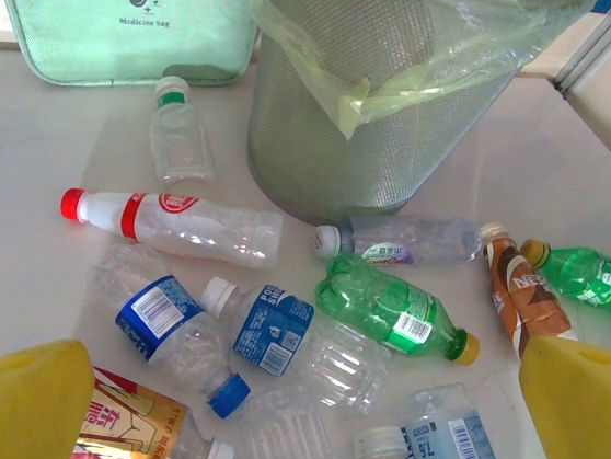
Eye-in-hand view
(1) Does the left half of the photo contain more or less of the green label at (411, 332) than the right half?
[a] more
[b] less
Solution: [b]
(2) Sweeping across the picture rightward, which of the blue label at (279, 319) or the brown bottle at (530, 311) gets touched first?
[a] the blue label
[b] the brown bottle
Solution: [a]
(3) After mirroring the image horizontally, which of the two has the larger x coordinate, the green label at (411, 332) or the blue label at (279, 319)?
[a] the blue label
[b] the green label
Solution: [a]
